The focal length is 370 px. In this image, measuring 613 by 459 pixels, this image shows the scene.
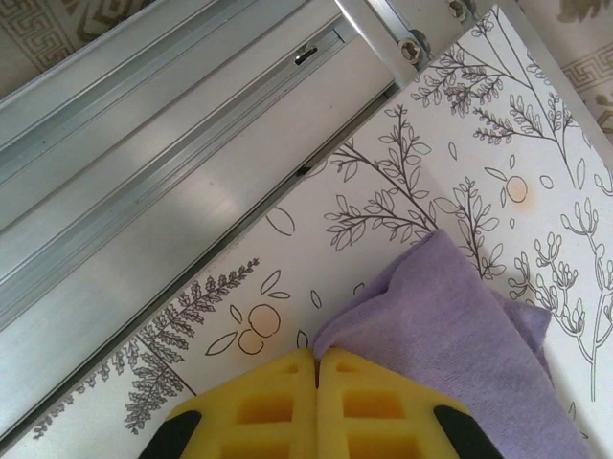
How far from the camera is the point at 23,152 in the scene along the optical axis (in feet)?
0.34

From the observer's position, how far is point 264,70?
0.377ft

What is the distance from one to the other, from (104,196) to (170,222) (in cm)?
1.9

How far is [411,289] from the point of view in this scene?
10.1 centimetres

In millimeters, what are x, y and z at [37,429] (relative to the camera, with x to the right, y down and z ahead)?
(-60, 44, 81)

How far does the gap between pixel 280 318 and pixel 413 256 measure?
0.04 meters

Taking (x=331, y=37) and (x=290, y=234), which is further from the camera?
(x=331, y=37)

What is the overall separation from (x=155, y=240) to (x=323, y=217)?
0.04 metres

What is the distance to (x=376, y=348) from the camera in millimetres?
95

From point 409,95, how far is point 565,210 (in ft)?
0.23

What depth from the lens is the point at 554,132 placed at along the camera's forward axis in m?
0.13

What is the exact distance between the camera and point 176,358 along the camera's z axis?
0.09 m

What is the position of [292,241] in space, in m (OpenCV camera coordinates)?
(-0.005, 0.003, 0.100)

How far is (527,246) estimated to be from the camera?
0.12 meters

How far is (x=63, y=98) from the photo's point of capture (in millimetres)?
113

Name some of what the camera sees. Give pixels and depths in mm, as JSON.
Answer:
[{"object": "lavender t-shirt", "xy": [450, 326], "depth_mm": 101}]

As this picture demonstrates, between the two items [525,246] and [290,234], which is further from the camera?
[525,246]

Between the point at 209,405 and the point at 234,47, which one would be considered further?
the point at 234,47
